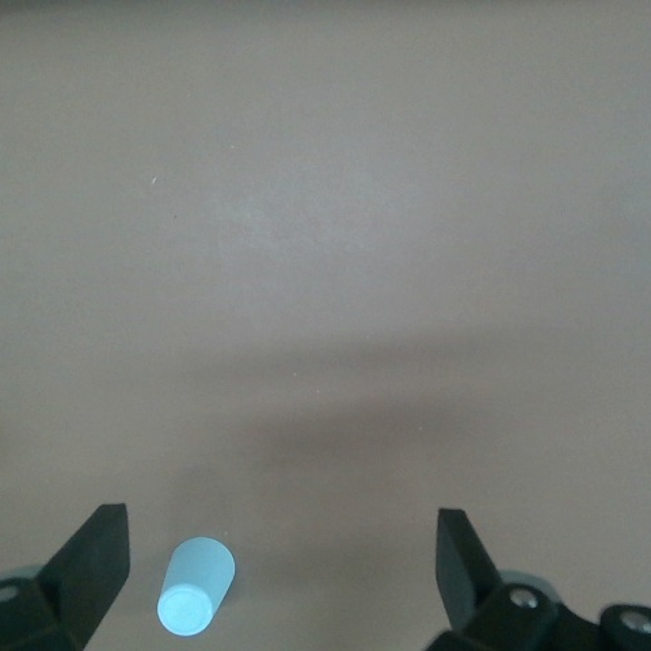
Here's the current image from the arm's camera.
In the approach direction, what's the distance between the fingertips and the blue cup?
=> approx. 352 mm
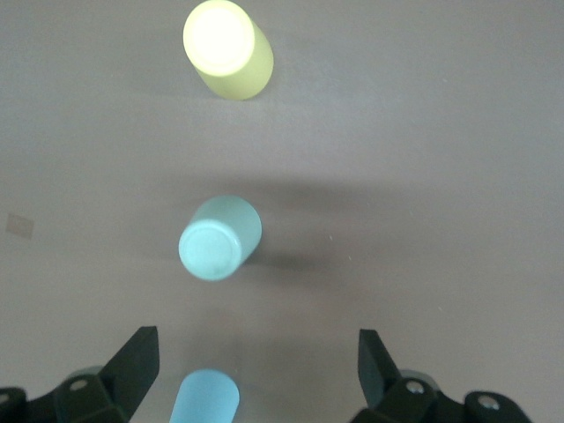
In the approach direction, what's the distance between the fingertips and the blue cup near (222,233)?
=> approx. 131 mm
